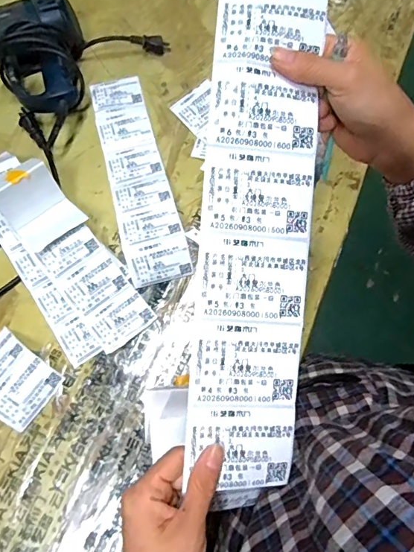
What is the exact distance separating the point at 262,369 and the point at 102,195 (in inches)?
16.32

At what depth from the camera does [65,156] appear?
0.642 metres

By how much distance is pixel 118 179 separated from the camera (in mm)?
624

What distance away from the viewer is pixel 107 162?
63.4 centimetres

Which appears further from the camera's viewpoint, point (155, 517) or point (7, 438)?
point (7, 438)

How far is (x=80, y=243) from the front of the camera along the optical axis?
1.837 ft

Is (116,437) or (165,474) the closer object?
(165,474)

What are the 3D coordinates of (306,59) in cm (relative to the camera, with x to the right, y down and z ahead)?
(7.1, -15.4, 29.4)

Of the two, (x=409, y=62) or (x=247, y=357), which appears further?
(x=409, y=62)

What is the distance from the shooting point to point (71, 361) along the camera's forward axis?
54.4cm

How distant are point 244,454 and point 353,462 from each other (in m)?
0.082

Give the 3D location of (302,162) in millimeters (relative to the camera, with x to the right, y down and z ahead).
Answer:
(71, -85, 309)

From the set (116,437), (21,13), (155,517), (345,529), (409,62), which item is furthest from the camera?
(409,62)

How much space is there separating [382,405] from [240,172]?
286mm

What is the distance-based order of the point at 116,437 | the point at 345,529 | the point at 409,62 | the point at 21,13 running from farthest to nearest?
the point at 409,62 → the point at 21,13 → the point at 116,437 → the point at 345,529

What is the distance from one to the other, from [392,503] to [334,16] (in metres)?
0.799

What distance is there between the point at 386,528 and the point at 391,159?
0.244 m

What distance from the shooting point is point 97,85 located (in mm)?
687

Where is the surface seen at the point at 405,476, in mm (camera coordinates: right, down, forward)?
(107, 108, 225)

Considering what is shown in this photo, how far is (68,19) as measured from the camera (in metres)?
0.655

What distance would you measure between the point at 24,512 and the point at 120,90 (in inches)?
24.47

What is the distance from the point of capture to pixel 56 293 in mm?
564

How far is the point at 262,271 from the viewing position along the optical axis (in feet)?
1.004
